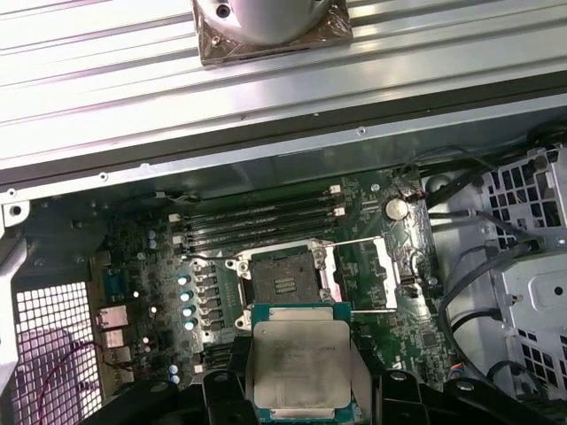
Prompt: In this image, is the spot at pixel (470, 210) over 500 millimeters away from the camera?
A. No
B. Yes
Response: A

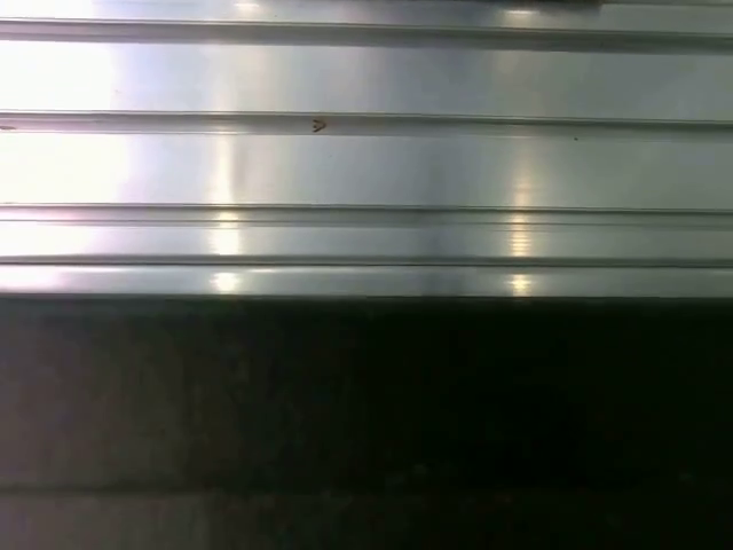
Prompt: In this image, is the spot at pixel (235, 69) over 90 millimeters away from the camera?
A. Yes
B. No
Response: A

